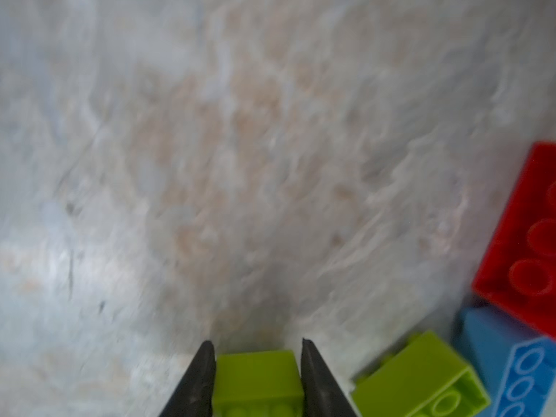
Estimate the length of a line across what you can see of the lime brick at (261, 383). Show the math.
Physical span ≈ 2.9 cm
Edge pixels: (214, 383), (301, 383)
Span in the image = 301 − 214 = 87 px
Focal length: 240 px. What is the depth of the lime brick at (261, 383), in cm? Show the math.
Depth = focal length × physical span / span in the image = 240 × 2.9 / 87 = 8.0 cm
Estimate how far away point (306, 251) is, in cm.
9.5
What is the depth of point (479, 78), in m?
0.088
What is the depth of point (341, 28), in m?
0.075
